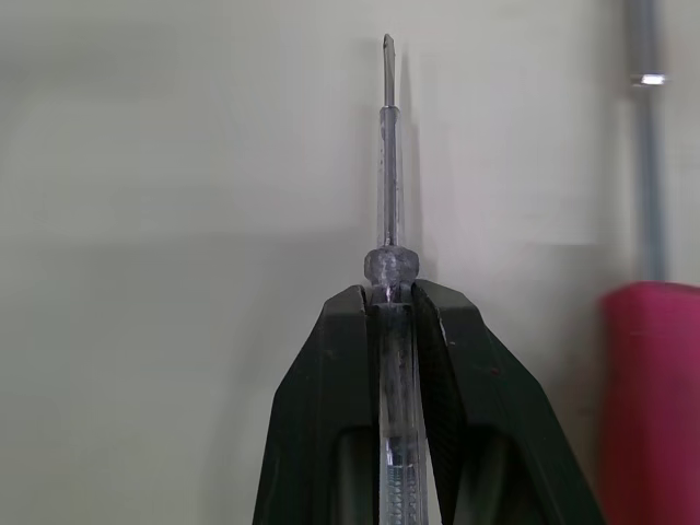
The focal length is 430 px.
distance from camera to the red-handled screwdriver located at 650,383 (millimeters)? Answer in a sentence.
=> Looking through the camera, the red-handled screwdriver located at 650,383 is about 89mm away.
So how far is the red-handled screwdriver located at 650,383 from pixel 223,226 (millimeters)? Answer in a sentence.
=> From the red-handled screwdriver located at 650,383 to pixel 223,226 it is 103mm.
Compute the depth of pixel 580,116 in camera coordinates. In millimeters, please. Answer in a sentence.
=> Seen from the camera, pixel 580,116 lies at a depth of 113mm.
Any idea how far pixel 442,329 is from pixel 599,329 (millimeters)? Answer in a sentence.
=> A straight line from pixel 442,329 to pixel 599,329 would be 49mm long.
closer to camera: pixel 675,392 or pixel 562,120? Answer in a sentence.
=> Between pixel 562,120 and pixel 675,392, the nearer to the camera turns out to be pixel 675,392.
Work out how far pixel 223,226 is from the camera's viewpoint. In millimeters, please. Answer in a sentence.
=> The camera is separated from pixel 223,226 by 108mm.
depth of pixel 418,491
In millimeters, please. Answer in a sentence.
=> Looking through the camera, pixel 418,491 is about 89mm away.
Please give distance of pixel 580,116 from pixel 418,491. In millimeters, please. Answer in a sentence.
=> distance from pixel 580,116 to pixel 418,491 is roughly 101mm
